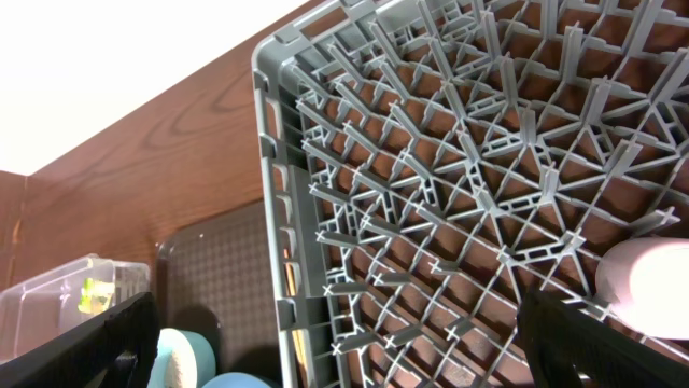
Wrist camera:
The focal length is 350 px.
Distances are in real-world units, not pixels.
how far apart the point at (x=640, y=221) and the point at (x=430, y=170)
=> Going straight from the point at (x=640, y=221) to the point at (x=430, y=170) covers 18.5 centimeters.
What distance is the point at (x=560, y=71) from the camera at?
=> From the viewpoint of this photo, the point at (x=560, y=71) is 34.2 centimeters away.
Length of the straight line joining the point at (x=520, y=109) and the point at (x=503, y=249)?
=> The distance separating the point at (x=520, y=109) and the point at (x=503, y=249) is roughly 14.2 centimeters.
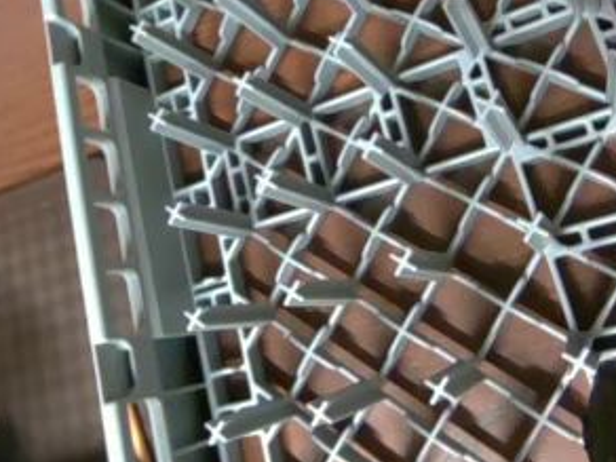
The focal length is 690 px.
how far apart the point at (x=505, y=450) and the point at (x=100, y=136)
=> Going straight from the point at (x=505, y=450) to the point at (x=100, y=136) covers 27.3 centimeters.
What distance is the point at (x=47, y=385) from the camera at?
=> From the viewpoint of this photo, the point at (x=47, y=385) is 47.6 centimeters away.
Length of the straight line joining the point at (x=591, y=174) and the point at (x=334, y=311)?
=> The distance separating the point at (x=591, y=174) and the point at (x=334, y=311) is roughly 14.9 centimeters.
